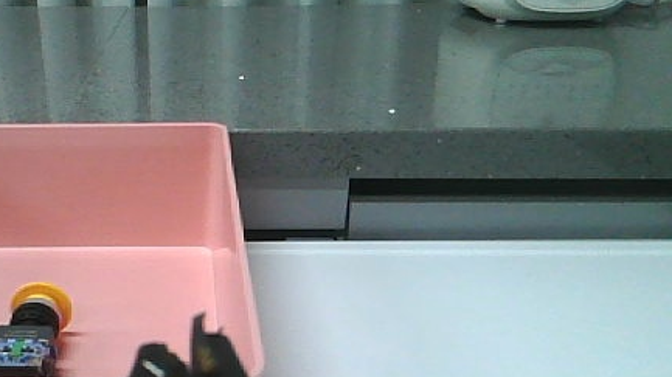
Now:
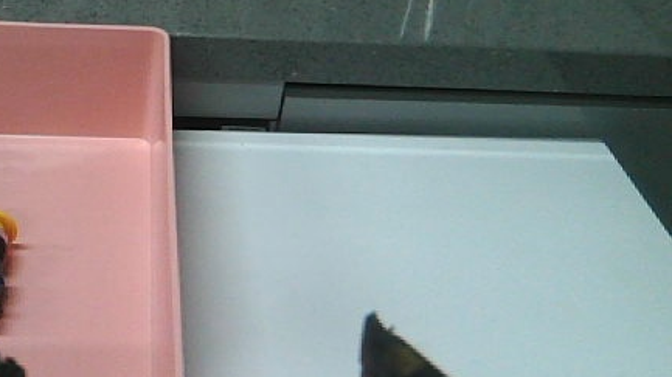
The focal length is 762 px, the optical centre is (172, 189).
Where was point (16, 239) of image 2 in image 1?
[70, 325]
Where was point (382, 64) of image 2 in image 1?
[450, 155]
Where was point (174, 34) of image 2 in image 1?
[232, 130]
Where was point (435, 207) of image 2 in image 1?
[535, 295]
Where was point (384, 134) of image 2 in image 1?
[463, 239]
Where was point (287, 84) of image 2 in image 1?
[352, 183]
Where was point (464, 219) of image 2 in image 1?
[572, 305]
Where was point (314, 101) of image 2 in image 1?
[382, 203]
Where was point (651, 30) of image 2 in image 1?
out of view
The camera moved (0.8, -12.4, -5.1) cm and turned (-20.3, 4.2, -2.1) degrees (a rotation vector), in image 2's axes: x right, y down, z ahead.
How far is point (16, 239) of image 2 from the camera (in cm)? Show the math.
Match in image 1: (70, 325)
Lens distortion: small
Without the rotation = (70, 325) rotated by (20.3, -4.2, 2.1) degrees = (12, 47)
Disparity in y = 47 - 239 = -192 px
Pixels from centre = 47 - 189 = -142 px
Depth = (focal length * move down - pixels from centre * move ahead) / disparity = (762 * (-12.4) - (-142) * (-5.1)) / (-192) = (-9448.8 - 724.2) / (-192) = -10173 / (-192) = 53.0 cm
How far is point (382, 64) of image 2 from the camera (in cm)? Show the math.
Match in image 1: (450, 155)
Lens distortion: small
Without the rotation = (450, 155) rotated by (20.3, -4.2, 2.1) degrees = (413, -117)
Disparity in y = -117 - 64 = -181 px
Pixels from centre = -117 - 189 = -306 px
Depth = (focal length * move down - pixels from centre * move ahead) / disparity = (762 * (-12.4) - (-306) * (-5.1)) / (-181) = (-9448.8 - 1560.6) / (-181) = -11009.4 / (-181) = 60.8 cm
